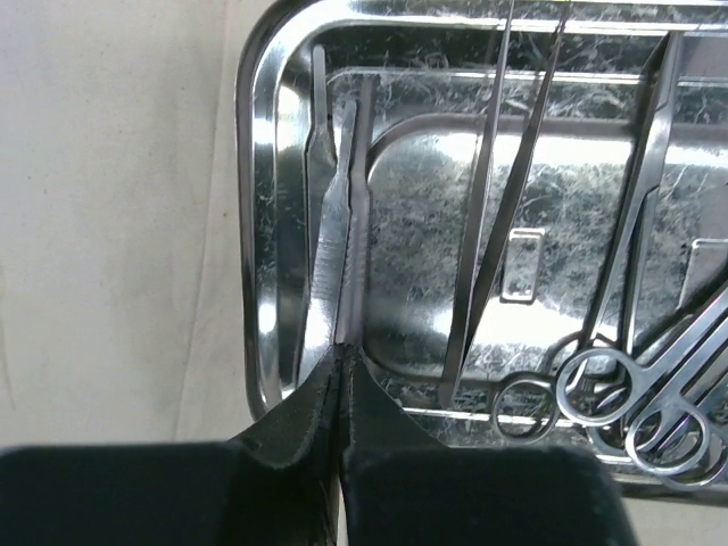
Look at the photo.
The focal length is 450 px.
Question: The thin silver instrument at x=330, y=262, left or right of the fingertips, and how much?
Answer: 0.5 cm left

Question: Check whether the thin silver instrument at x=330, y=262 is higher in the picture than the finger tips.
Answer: yes

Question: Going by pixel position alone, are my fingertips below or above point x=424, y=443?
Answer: above

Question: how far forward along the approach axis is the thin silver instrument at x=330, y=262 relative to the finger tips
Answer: 2.0 cm

